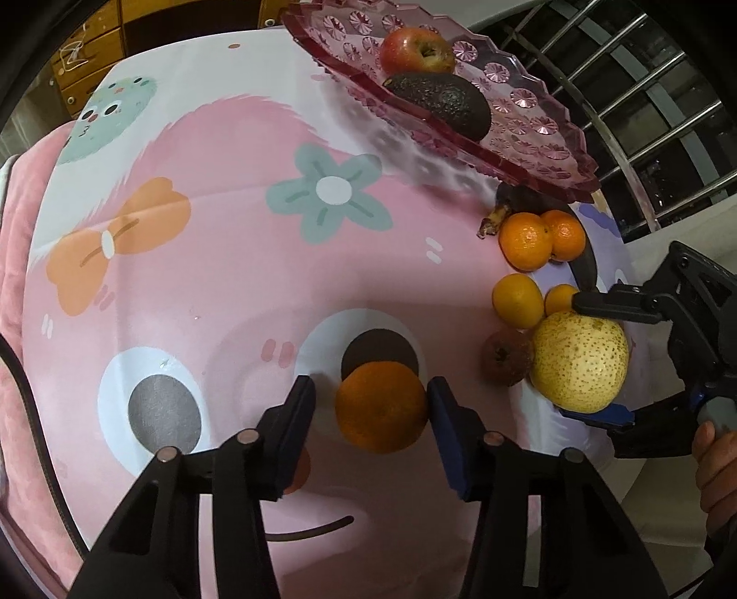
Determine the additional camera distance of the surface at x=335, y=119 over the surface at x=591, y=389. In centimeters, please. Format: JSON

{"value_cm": 6.1}

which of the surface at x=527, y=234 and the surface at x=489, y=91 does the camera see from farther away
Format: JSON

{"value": "surface at x=489, y=91"}

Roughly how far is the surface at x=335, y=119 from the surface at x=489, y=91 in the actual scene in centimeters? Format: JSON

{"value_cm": 18.9}

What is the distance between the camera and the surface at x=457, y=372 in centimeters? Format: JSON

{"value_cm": 15.4}

